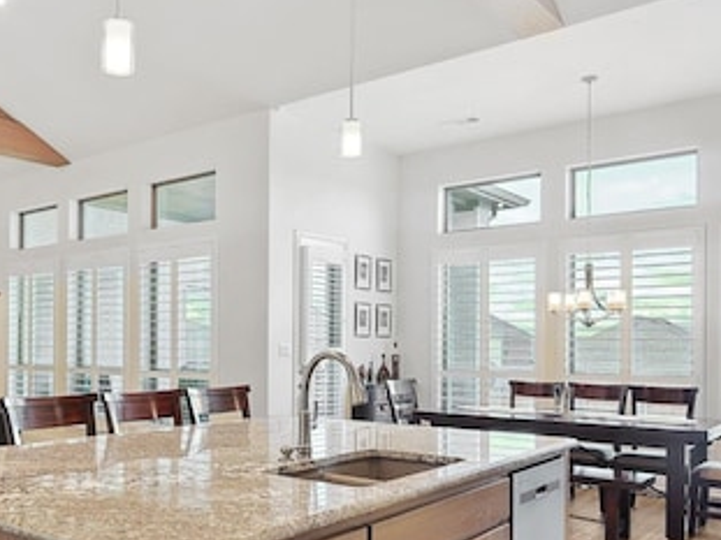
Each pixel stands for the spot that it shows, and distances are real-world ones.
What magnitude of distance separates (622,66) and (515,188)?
1.77 metres

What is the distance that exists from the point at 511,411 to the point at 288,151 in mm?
2801

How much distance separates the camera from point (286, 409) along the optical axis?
6311 mm

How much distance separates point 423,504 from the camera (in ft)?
6.59

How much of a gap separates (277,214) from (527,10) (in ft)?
8.13

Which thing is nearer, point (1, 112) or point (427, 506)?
point (427, 506)

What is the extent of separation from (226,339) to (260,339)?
0.42 metres

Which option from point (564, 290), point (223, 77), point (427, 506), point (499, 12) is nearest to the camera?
point (427, 506)

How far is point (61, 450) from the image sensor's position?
2319 mm

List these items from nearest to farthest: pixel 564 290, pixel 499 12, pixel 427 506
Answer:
1. pixel 427 506
2. pixel 499 12
3. pixel 564 290

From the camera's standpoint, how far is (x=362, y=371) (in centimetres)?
717

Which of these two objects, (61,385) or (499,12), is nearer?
(499,12)

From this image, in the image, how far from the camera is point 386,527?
1.83 meters

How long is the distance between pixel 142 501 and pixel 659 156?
244 inches

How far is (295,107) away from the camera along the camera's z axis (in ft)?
21.0

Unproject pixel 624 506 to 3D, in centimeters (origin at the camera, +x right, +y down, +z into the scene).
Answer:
(164, 151, 490)

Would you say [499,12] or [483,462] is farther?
[499,12]

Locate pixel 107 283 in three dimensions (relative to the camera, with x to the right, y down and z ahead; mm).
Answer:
(-2655, 139, 7546)

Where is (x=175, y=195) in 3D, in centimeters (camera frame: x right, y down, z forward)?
(-180, -71, 713)

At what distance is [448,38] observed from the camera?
5.31 m

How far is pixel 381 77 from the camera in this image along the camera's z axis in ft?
19.1

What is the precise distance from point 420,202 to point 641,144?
2048 mm

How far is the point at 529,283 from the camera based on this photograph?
730 cm
